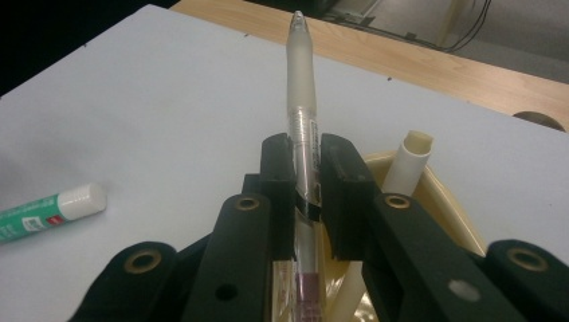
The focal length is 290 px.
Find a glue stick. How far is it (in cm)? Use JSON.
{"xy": [46, 212], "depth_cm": 23.1}
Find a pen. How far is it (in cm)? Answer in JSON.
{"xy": [301, 95], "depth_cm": 10.1}
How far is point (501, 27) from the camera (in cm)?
141.3
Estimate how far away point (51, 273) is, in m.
0.226
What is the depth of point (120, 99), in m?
0.337
